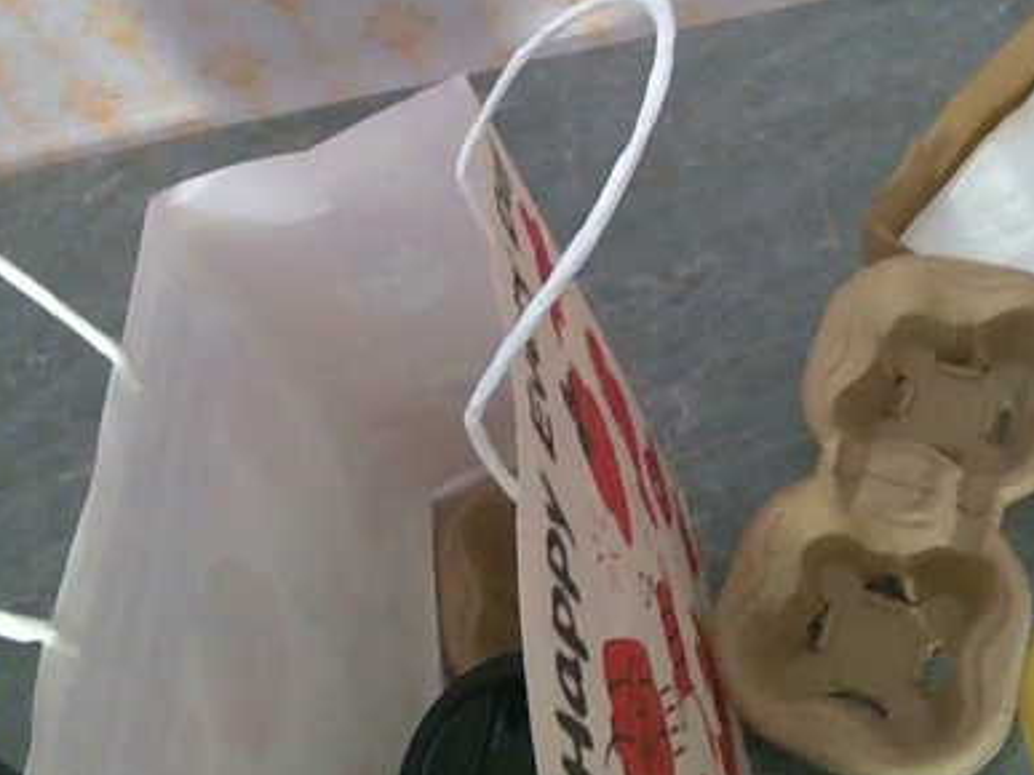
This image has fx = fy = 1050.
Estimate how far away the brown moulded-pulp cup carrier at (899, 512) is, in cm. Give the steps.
Real span ≈ 21.3 cm
Opposite edges: (839, 772), (958, 262)
Span in pixels = √((958 − 839)² + (772 − 262)²) = 524 px
Depth = focal length × real span / span in pixels = 1050 × 21.3 / 524 = 42.7 cm
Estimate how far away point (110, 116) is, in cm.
88.3
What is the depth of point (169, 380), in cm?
30.5
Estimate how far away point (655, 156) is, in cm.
64.8
